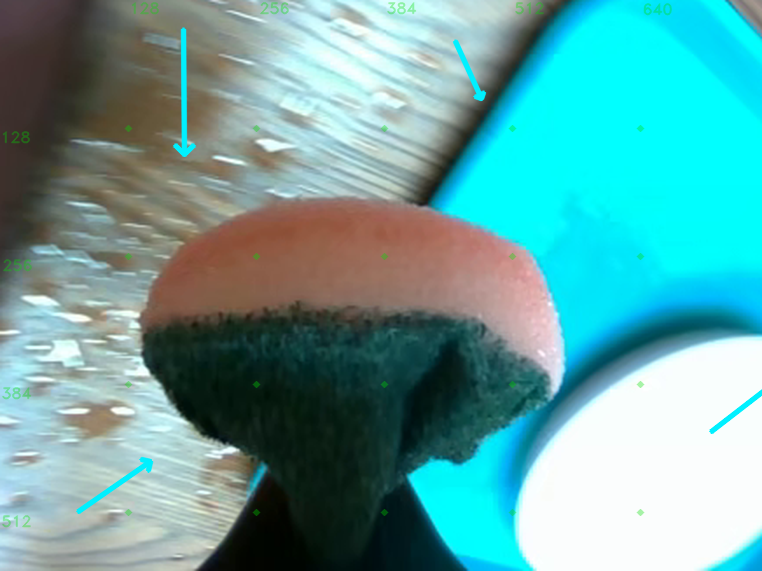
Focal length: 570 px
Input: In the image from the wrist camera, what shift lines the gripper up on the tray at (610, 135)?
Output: right by 11.6 centimeters, up by 1.5 centimeters
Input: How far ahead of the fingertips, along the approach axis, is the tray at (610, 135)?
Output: 16.2 centimeters
